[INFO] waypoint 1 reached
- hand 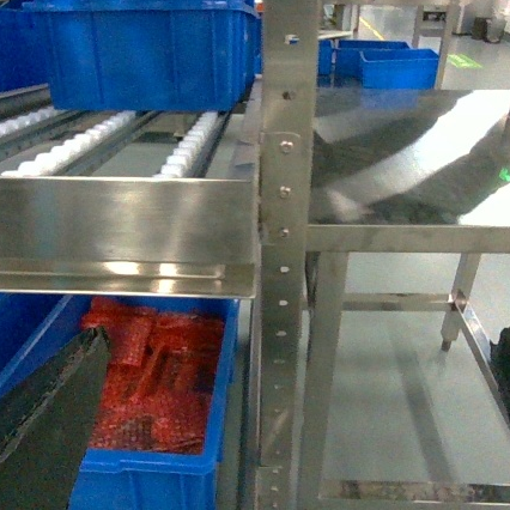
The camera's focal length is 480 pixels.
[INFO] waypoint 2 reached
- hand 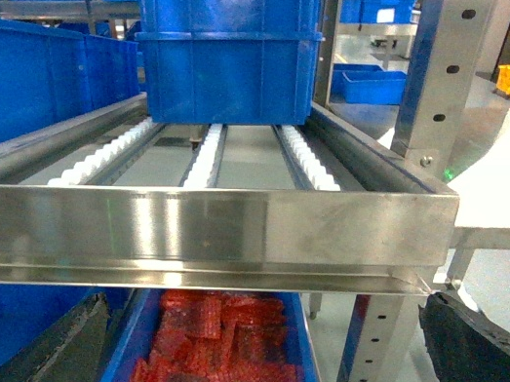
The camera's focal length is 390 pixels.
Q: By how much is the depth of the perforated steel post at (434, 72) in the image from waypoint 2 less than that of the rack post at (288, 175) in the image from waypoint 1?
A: 3.6in.
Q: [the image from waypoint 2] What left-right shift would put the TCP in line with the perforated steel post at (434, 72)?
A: 7.7in right.
